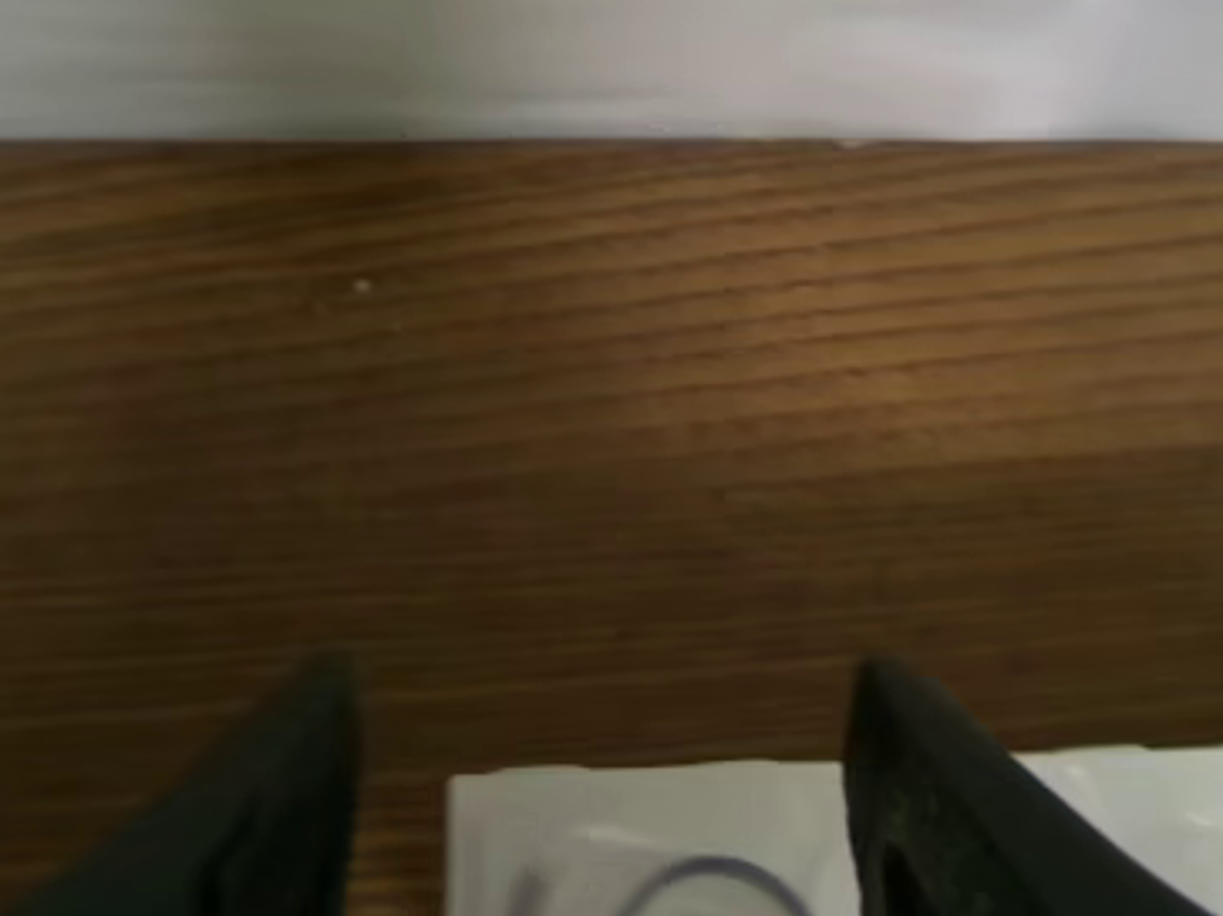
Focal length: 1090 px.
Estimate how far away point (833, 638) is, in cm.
21.5
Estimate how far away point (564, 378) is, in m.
0.234
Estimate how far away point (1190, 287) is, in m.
0.258
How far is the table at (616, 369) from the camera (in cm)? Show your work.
Real size ≈ 13.6 cm
Opposite edges: (616, 146), (616, 762)
Size in pixels = 762 - 146 = 616 px
Distance from the camera = focal length * real size / size in pixels = 1090 * 13.6 / 616 = 24.1 cm
